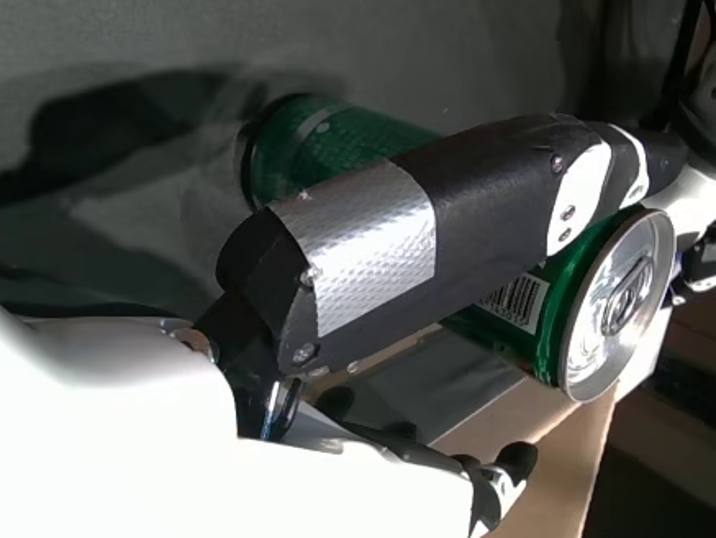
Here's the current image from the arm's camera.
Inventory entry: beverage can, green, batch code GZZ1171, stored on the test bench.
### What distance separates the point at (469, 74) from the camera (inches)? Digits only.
11.1

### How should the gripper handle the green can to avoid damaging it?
It should grip the can gently yet firmly around its sides so that the thin metal is not dented.

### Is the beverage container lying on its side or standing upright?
Lying on its side

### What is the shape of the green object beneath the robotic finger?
Cylindrical

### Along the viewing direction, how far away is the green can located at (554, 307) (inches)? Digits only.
5.6

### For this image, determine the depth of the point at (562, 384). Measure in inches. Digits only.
6.0

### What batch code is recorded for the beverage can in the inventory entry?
GZZ1171

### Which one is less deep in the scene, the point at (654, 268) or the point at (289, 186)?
point at (654, 268)

